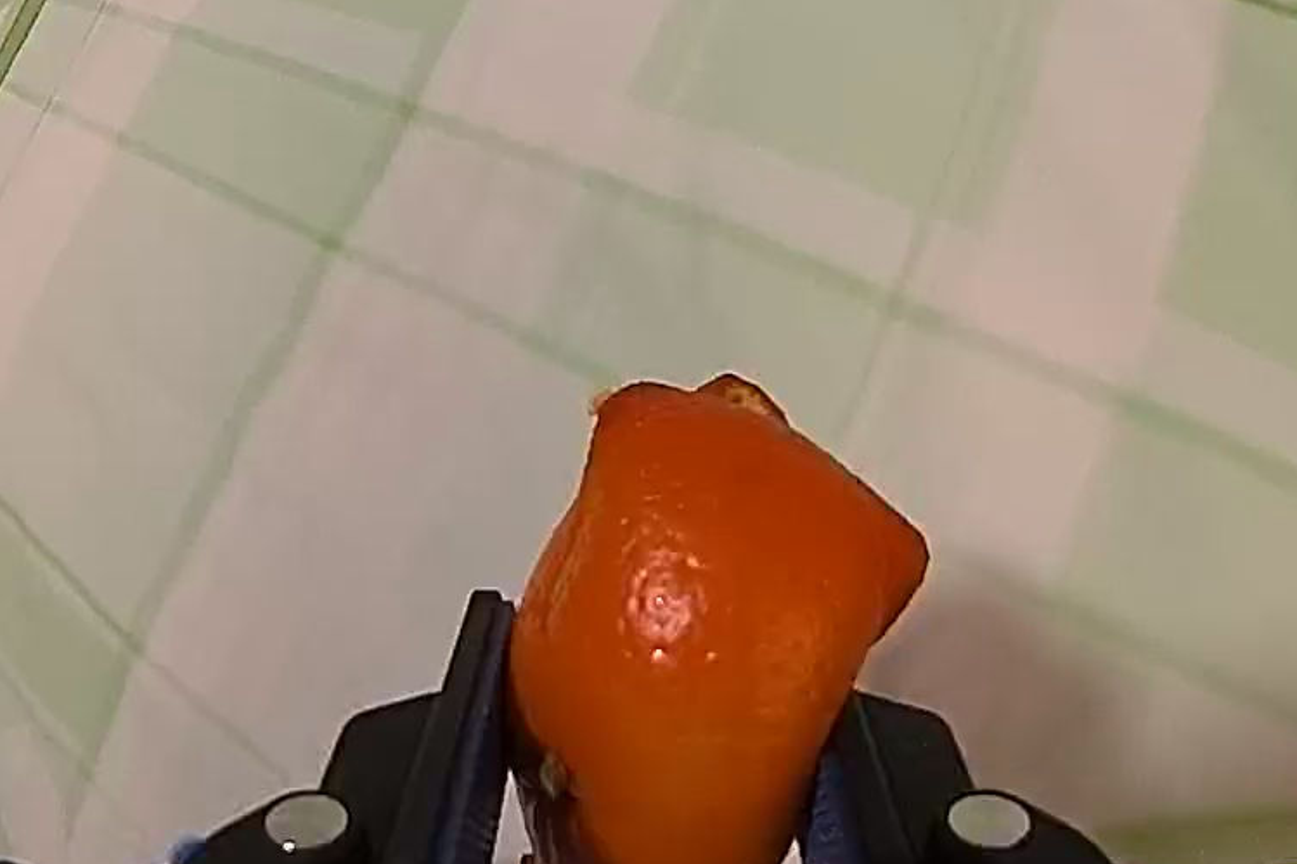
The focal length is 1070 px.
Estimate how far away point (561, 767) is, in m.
0.09
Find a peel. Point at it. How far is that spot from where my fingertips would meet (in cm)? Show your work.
Where the fingertips would meet: at (656, 641), depth: about 12.9 cm
Peel: at (703, 679), depth: about 8.8 cm
Forward = object depth - fingertip depth = 8.8 - 12.9 = -4.1 cm
Right of the fingertips: about 0.4 cm
Down from the fingertips: about -0.8 cm
Distance = sqrt(forward^2 + right^2 + down^2) = sqrt((-4.1)^2 + 0.4^2 + (-0.8)^2) = 4.2 cm
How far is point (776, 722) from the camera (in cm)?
8.8
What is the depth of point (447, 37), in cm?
29.3
